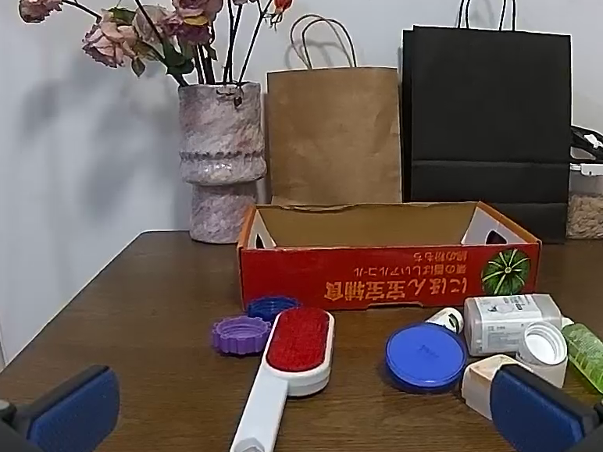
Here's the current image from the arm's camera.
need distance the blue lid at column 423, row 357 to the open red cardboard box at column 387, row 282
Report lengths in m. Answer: roughly 0.160 m
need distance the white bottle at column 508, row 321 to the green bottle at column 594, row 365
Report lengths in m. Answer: roughly 0.088 m
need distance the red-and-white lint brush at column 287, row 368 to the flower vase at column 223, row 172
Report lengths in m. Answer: roughly 0.453 m
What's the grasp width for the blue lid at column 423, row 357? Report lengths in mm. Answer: roughly 67 mm
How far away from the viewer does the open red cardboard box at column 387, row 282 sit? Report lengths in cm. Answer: roughly 60.3 cm
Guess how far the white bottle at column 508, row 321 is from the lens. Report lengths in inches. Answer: roughly 18.9 in
